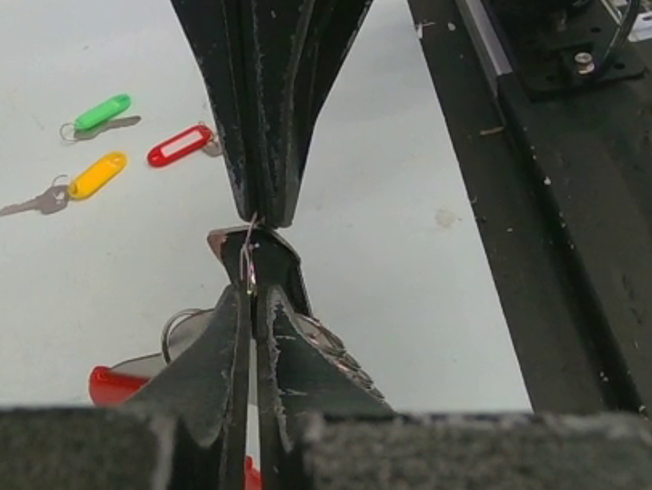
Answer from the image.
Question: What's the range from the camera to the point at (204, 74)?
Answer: 5.2 in

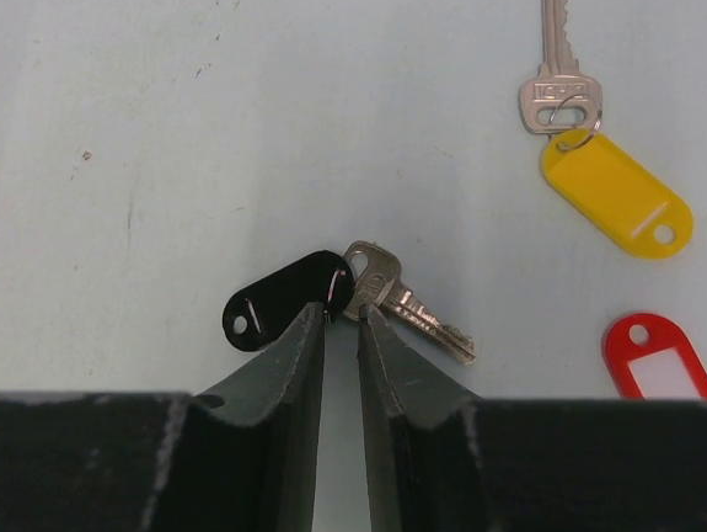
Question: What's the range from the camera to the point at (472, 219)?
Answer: 6.2 in

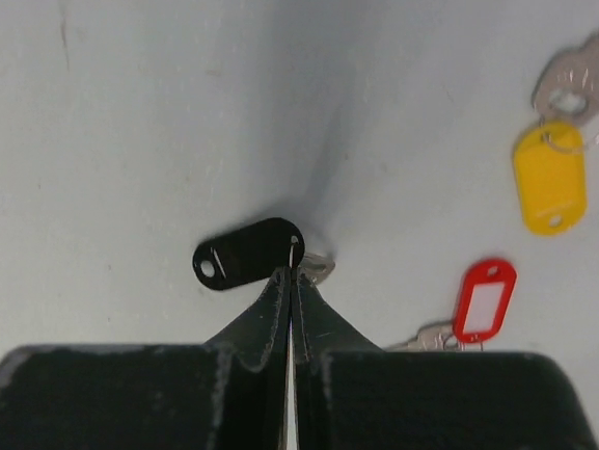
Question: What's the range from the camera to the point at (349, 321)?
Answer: 7.5 in

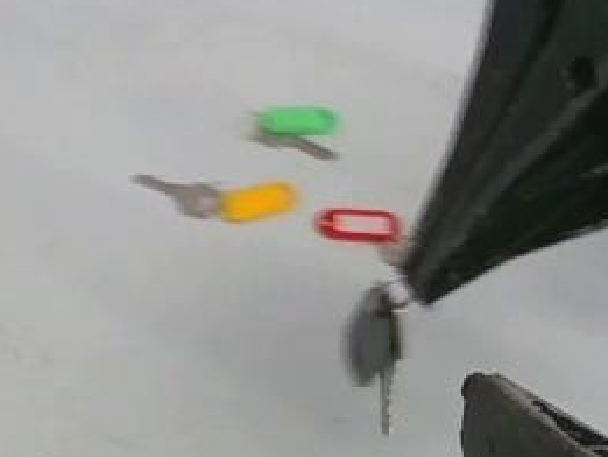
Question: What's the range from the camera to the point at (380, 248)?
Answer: 20.9 in

